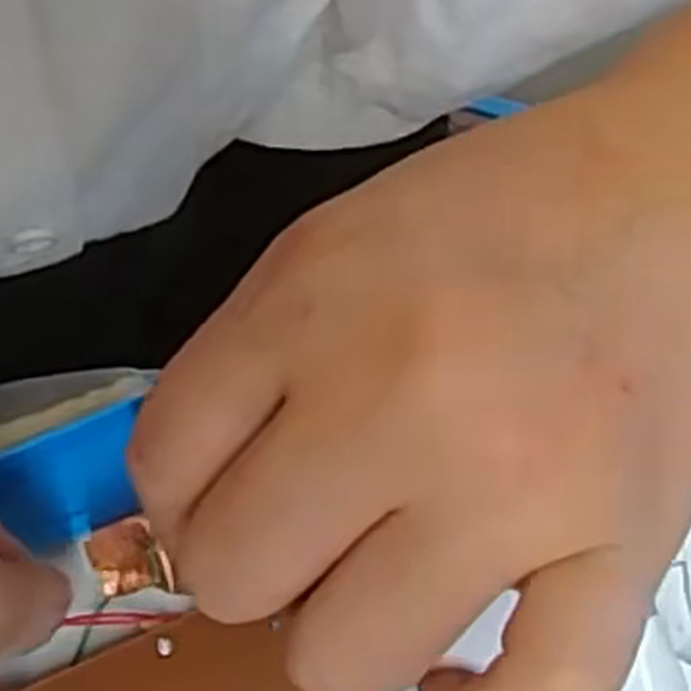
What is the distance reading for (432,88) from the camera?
32.3 cm

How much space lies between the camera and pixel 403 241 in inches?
7.05

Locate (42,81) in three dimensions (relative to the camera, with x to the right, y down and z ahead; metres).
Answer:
(-0.059, -0.051, 0.226)

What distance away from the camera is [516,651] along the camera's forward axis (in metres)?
0.17

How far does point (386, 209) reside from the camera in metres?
0.18

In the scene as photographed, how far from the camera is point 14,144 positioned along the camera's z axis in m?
0.23

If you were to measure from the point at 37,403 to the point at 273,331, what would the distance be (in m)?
0.10

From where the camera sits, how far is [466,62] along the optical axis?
314 millimetres

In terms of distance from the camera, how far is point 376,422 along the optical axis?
0.17m

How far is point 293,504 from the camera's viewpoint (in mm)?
173

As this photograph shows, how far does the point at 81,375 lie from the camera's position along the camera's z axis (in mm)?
268

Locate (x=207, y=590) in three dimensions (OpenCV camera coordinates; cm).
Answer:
(-2.2, 3.9, 17.9)

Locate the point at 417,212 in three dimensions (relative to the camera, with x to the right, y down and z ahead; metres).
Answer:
(0.011, -0.020, 0.184)
